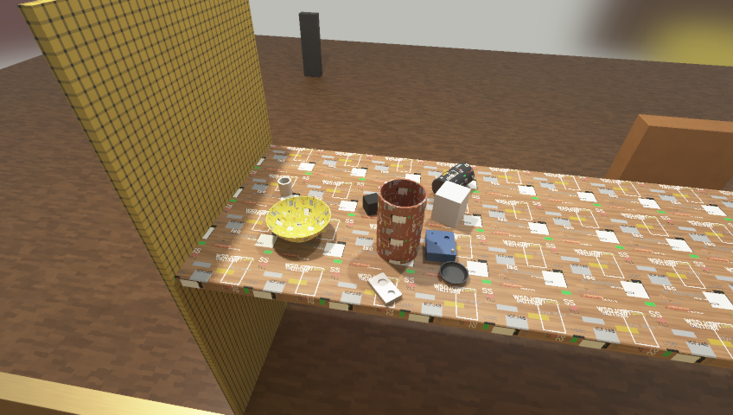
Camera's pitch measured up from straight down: 51°
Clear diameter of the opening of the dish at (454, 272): 5.8 centimetres
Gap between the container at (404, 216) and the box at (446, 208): 9.2 centimetres
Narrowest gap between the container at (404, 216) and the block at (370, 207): 8.2 centimetres
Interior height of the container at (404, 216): 16.2 centimetres
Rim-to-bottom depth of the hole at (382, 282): 0.4 centimetres
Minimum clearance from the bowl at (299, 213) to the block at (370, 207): 10.4 centimetres
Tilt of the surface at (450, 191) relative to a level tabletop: 0°
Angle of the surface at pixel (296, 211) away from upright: 40°
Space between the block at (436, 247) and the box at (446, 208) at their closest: 4.2 centimetres
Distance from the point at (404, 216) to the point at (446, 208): 20.7 centimetres
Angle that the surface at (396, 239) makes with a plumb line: 1°
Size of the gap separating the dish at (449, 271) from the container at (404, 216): 6.2 centimetres
